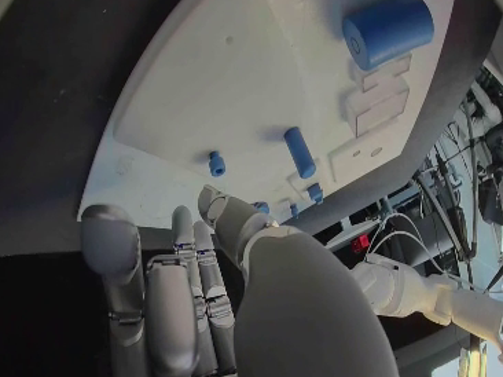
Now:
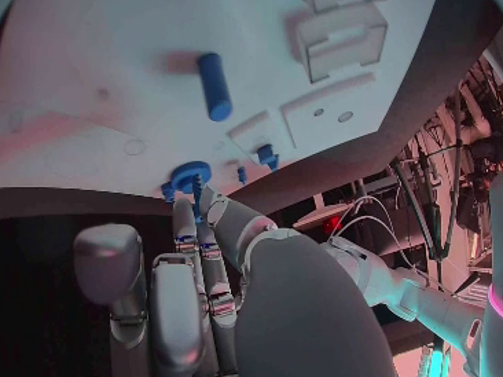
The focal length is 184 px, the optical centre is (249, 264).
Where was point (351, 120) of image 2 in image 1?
[380, 153]
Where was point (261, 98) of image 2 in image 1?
[316, 150]
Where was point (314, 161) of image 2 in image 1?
[347, 189]
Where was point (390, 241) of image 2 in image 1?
[420, 250]
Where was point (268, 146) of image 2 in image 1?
[317, 184]
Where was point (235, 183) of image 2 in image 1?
[285, 215]
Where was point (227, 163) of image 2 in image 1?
[281, 200]
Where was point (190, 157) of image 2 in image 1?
[255, 199]
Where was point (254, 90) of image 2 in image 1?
[313, 145]
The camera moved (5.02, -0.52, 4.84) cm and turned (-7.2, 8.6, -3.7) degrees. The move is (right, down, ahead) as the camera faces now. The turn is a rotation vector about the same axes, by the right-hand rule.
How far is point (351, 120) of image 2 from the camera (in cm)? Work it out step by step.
In image 1: (380, 153)
Lens distortion: too large to triangulate
Depth by eye: about 21.5 cm
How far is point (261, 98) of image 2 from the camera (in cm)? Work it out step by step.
In image 1: (316, 150)
Lens distortion: too large to triangulate
Depth by eye: about 15.6 cm
